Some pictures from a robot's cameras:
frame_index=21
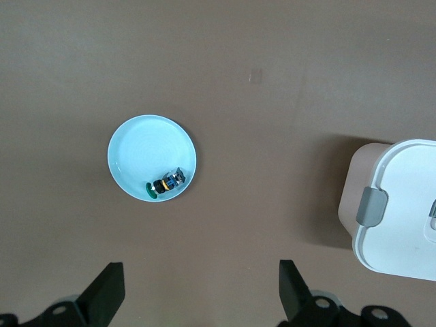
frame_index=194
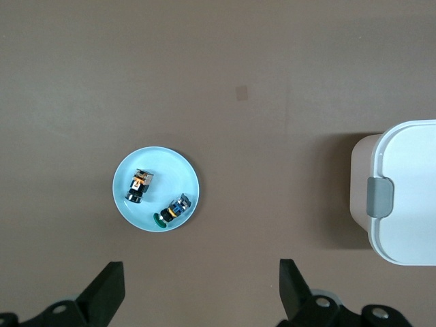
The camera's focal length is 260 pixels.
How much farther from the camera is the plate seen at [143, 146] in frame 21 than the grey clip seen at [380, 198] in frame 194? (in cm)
15.2 cm
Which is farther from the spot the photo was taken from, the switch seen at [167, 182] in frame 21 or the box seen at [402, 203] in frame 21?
The switch
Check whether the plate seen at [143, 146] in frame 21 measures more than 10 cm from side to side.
Yes
